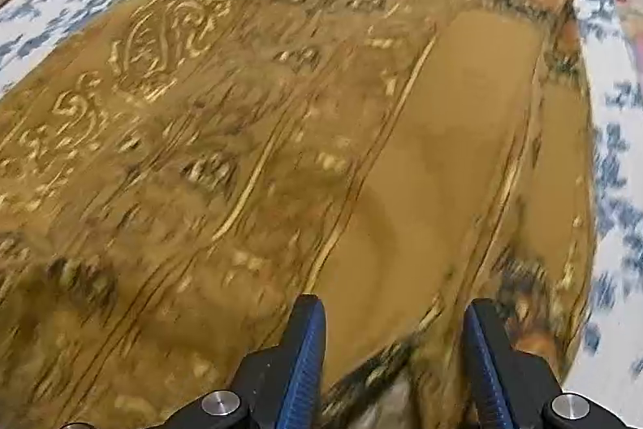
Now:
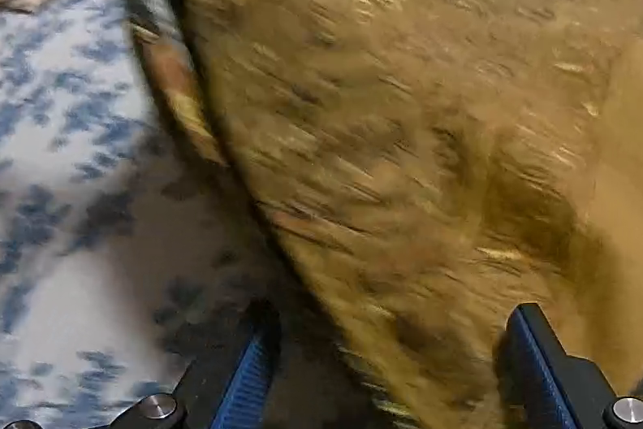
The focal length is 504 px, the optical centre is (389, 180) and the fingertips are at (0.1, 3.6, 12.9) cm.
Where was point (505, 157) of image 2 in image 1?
[274, 158]
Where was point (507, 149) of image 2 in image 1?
[277, 151]
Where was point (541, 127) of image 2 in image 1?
[322, 122]
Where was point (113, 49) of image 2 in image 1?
out of view
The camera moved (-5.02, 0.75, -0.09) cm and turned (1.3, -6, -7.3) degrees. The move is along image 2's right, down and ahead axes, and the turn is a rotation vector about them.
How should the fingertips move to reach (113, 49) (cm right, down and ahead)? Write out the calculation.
Match in image 1: out of view, so can't triangulate
Depth by eye ~ 28.1 cm
Right of the camera ~ -17.7 cm
Down from the camera ~ -8.4 cm
From the fingertips = (right, down, depth) - fingertips = (-17.7, -8.4, 28.1) - (0.1, 3.6, 12.9) = (-17.8, -12.0, 15.2) cm
Is that point where the fingertips would close? no
